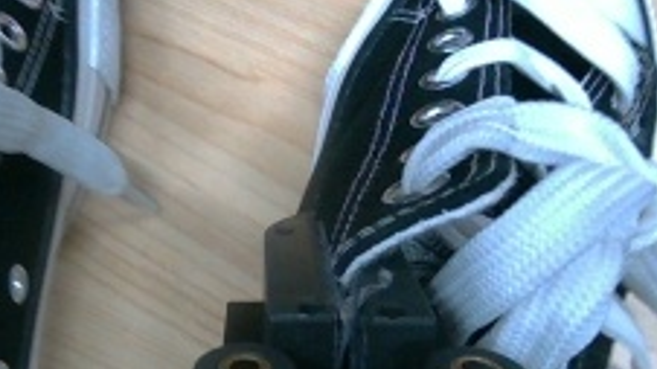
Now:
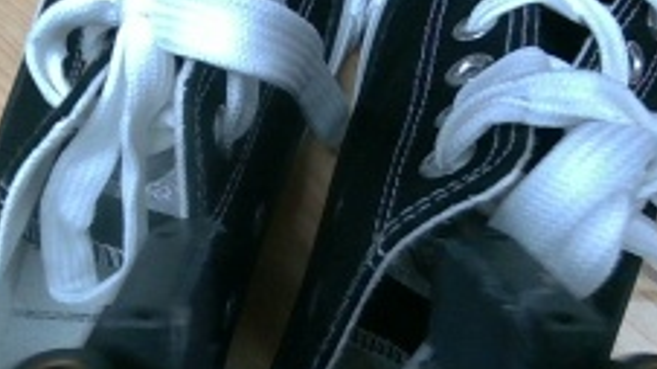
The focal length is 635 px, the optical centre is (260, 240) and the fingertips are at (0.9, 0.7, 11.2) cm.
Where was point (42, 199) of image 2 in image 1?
out of view
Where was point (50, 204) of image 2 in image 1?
out of view
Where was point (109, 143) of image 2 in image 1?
out of view
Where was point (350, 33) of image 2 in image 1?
[99, 86]
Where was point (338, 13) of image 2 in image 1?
[74, 68]
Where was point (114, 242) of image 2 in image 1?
out of view
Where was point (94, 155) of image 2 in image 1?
out of view
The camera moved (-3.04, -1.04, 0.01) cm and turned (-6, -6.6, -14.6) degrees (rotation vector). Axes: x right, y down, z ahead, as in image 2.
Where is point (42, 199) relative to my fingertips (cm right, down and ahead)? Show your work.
In image 1: out of view, so can't triangulate
Depth by eye ≈ 10.9 cm
Right of the camera = (x − centre x) × depth / focal length = (42 − 260) × 10.9 / 635 = -3.7 cm
Down from the camera = (y − centre y) × depth / focal length = (199 − 240) × 10.9 / 635 = -0.7 cm
Offset = (right, down, depth) − fingertips = (-3.7, -0.7, 10.9) − (0.9, 0.7, 11.2) = (-4.6, -1.4, -0.3) cm
Would the fingertips close on that exact spot? maybe
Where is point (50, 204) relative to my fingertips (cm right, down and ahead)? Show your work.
In image 1: out of view, so can't triangulate
Depth by eye ≈ 11.6 cm
Right of the camera = (x − centre x) × depth / focal length = (50 − 260) × 11.6 / 635 = -3.8 cm
Down from the camera = (y − centre y) × depth / focal length = (204 − 240) × 11.6 / 635 = -0.7 cm
Offset = (right, down, depth) − fingertips = (-3.8, -0.7, 11.6) − (0.9, 0.7, 11.2) = (-4.7, -1.4, 0.4) cm
Would the fingertips close on that exact spot? maybe
